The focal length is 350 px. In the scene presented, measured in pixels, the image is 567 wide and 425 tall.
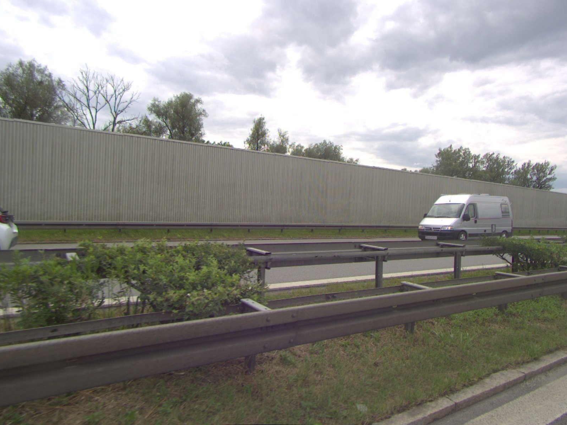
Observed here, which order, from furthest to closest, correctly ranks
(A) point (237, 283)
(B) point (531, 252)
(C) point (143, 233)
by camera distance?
(C) point (143, 233)
(B) point (531, 252)
(A) point (237, 283)

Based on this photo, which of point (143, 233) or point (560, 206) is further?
point (560, 206)

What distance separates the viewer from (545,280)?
5145 mm

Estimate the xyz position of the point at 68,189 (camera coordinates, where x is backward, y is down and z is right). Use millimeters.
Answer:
(-14299, -923, -9045)

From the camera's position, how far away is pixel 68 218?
8.07 meters

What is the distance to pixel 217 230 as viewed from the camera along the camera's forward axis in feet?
53.9

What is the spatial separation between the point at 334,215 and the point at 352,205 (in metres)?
1.67

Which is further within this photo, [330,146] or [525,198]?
[330,146]

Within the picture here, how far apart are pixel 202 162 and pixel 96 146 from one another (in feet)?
15.8

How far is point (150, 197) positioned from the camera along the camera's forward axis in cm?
1615

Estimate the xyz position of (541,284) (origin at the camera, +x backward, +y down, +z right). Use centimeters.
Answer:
(-487, 94, 347)

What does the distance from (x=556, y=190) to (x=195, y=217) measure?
143ft

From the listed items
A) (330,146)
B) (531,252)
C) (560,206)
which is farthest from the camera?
(330,146)

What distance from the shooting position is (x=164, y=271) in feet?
9.55

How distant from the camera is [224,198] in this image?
1822 centimetres

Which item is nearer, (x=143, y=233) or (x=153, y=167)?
(x=143, y=233)

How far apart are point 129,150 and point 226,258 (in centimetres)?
1404

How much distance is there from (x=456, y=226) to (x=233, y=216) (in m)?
11.1

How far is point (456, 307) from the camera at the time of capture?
12.5ft

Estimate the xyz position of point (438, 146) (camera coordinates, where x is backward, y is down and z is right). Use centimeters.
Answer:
(-7985, -1417, 3443)

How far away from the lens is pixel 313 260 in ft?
16.6

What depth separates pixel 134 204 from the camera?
15.8 metres

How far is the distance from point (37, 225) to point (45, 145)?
791cm
